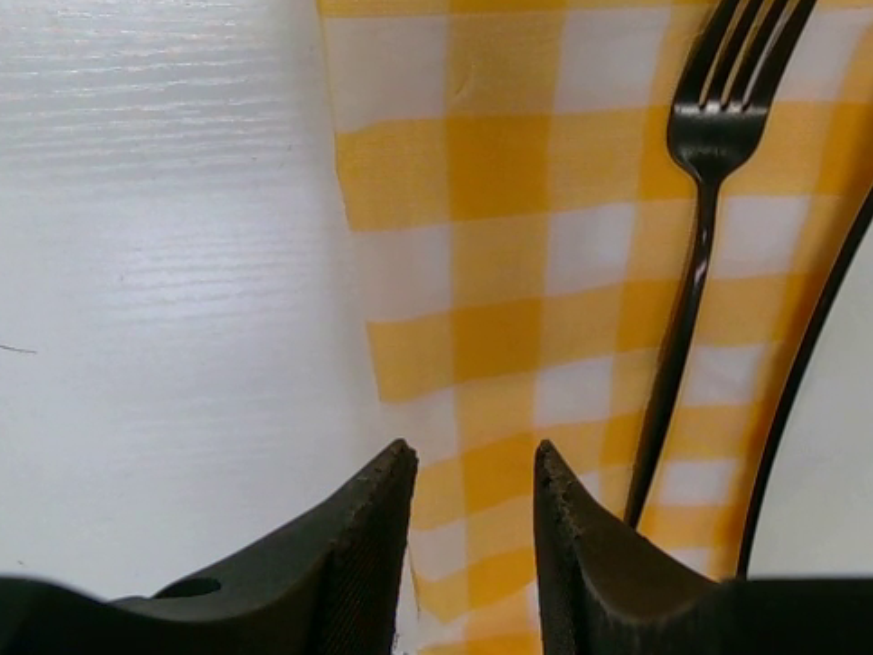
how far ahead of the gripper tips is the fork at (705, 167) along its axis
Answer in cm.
7.9 cm.
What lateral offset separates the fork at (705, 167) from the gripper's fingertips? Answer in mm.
61 mm to the right.
